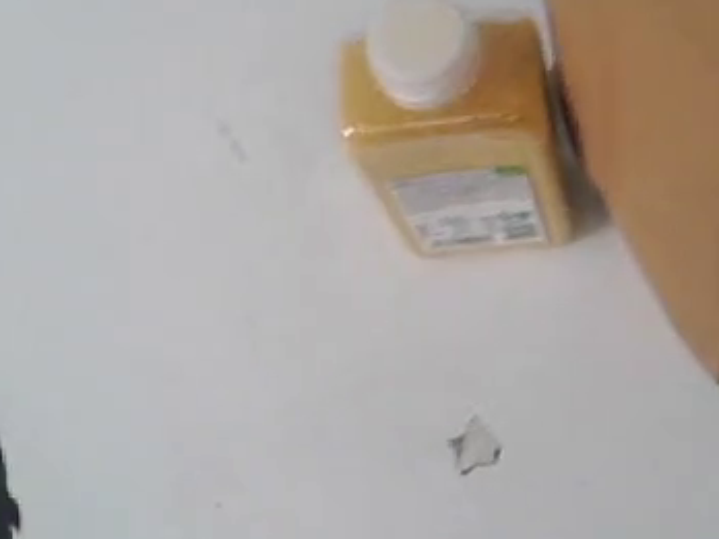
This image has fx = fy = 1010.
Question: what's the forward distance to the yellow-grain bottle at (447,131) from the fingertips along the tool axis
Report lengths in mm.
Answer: 261 millimeters

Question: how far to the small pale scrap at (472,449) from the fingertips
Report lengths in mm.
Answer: 342 millimeters

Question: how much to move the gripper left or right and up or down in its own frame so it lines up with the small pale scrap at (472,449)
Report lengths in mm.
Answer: Right by 34 millimeters, then down by 191 millimeters

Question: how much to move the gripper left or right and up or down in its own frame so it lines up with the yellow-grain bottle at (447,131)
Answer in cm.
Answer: Right by 1.9 centimeters, then down by 3.7 centimeters

